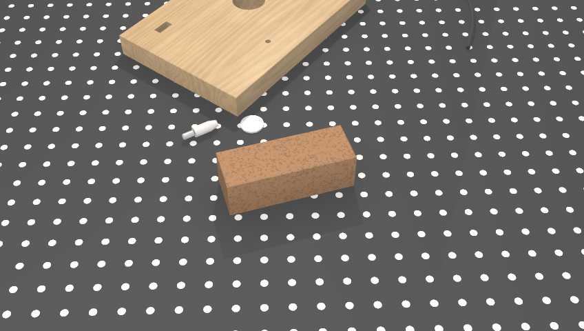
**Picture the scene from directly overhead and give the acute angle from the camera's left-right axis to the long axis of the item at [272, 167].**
~17°.

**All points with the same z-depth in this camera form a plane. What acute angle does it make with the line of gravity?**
~49°.

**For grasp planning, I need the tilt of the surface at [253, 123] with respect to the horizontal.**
~0°.

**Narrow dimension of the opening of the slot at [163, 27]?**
~0.3 inches.

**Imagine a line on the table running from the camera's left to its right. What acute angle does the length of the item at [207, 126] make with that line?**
~31°.

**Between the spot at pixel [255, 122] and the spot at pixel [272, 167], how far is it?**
~3.6 inches.

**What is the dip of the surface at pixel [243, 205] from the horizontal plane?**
~90°.

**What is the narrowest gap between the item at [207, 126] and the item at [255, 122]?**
~0.8 inches.

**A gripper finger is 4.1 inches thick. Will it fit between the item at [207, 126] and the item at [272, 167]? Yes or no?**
No.

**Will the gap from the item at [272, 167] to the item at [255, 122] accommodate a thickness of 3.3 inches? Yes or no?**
No.

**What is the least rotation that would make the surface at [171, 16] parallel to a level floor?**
~0°.

